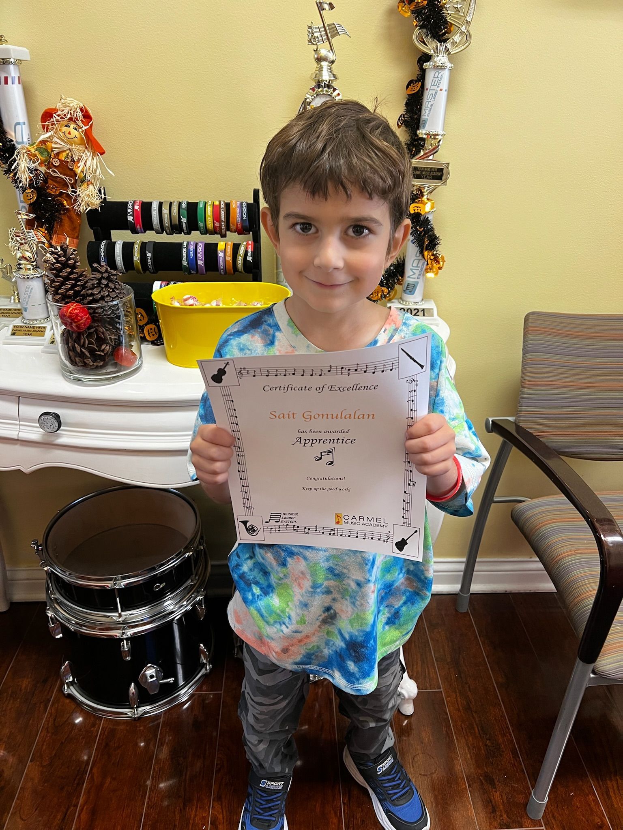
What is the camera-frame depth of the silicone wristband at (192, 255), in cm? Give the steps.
Edge pixels: (191, 241), (193, 273)
Real span parallel to the image plane ≈ 6.6 cm
Span in the image = sqrt((193 - 191)^2 + (273 - 241)^2) = 32 px
Focal length ≈ 570 px
Distance = focal length * real span / span in the image = 570 * 6.6 / 32 = 117.6 cm
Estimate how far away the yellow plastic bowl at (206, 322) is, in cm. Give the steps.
Edge pixels: (159, 324), (288, 292)
Real span parallel to the image plane ≈ 25.5 cm
Span in the image = sqrt((288 - 159)^2 + (324 - 292)^2) = 133 px
Distance = focal length * real span / span in the image = 570 * 25.5 / 133 = 109.3 cm
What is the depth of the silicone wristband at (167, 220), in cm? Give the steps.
Edge pixels: (166, 200), (167, 235)
Real span parallel to the image plane ≈ 7.0 cm
Span in the image = sqrt((167 - 166)^2 + (235 - 200)^2) = 35 px
Distance = focal length * real span / span in the image = 570 * 7.0 / 35 = 114.0 cm
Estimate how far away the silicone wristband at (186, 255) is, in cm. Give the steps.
Edge pixels: (184, 241), (186, 274)
Real span parallel to the image plane ≈ 6.8 cm
Span in the image = sqrt((186 - 184)^2 + (274 - 241)^2) = 33 px
Distance = focal length * real span / span in the image = 570 * 6.8 / 33 = 117.5 cm
